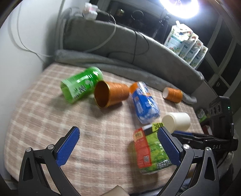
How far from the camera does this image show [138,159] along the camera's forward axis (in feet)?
0.49

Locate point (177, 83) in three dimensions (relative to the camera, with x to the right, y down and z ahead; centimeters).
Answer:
(33.2, -9.6, 44.4)

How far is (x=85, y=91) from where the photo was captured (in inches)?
8.71

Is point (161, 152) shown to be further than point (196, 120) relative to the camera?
No

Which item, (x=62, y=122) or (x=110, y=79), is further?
(x=110, y=79)

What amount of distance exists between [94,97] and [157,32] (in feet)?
1.42

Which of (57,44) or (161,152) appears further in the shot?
(57,44)

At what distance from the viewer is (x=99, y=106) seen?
0.24 m

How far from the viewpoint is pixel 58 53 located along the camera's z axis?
280mm

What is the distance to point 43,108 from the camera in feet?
0.57

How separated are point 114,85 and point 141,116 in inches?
4.15

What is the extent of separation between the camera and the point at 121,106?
27.6 centimetres

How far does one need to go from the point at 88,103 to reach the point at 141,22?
2.952 feet

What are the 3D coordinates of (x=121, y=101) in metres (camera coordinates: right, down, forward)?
(0.008, 0.002, 0.256)

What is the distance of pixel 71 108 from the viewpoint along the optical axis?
8.19 inches

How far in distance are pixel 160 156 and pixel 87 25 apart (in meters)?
0.45

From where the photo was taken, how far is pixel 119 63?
36.4cm

